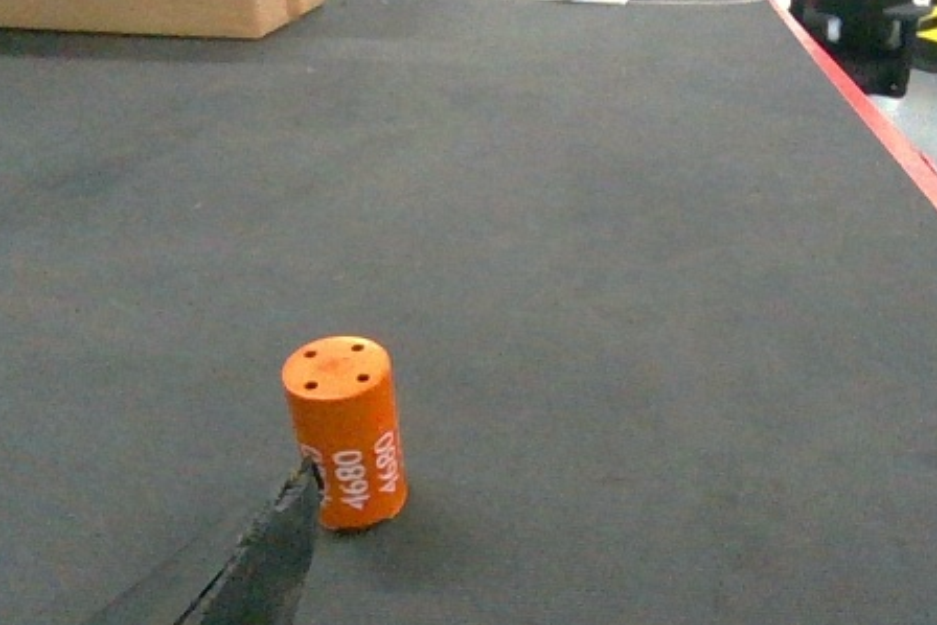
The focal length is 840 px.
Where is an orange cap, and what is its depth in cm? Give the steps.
Position in the image: (337, 377)
Endpoints: (328, 337), (372, 522)
Apparent span = sqrt((372 - 328)^2 + (522 - 337)^2) = 190 px
True span: about 8.8 cm
Distance = focal length * true span / apparent span = 840 * 8.8 / 190 = 38.9 cm
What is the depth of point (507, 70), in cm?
107.4
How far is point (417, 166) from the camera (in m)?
0.790
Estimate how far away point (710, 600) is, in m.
0.361
